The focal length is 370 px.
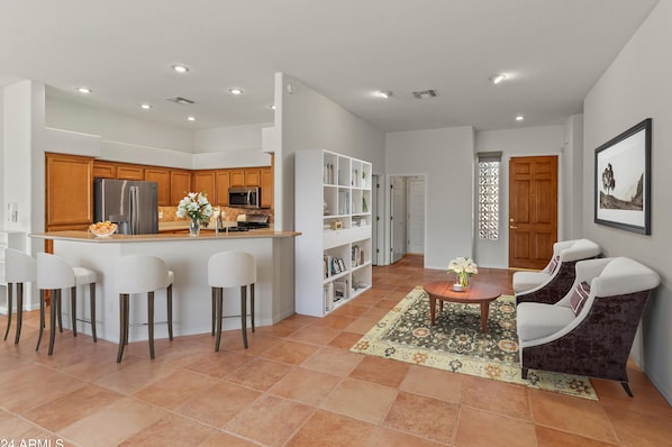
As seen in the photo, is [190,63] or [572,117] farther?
[572,117]

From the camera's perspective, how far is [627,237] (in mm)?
3418

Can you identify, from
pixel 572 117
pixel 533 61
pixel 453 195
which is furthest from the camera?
pixel 453 195

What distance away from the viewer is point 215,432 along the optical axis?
2.25m

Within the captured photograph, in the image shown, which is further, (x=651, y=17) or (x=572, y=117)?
(x=572, y=117)

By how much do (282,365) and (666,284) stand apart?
9.88 feet

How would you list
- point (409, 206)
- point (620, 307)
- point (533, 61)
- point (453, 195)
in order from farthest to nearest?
point (409, 206) → point (453, 195) → point (533, 61) → point (620, 307)

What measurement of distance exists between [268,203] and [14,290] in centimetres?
380

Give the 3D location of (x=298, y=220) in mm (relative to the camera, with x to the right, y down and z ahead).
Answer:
(-480, -34, 4735)

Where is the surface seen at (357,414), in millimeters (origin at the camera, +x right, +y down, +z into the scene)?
(147, 1273, 2431)

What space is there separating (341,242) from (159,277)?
2.41m

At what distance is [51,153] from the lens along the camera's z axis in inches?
200

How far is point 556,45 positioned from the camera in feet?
12.1

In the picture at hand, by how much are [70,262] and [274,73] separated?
3144 mm

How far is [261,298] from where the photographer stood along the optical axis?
429 cm

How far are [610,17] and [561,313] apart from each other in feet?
8.40

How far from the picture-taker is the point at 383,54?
156 inches

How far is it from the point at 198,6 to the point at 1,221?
173 inches

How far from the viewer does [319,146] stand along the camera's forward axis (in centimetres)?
537

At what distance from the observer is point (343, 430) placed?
2.26 metres

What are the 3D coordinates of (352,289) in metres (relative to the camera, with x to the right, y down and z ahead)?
(0.26, 1.03, 5.74)

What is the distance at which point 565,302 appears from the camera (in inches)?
140
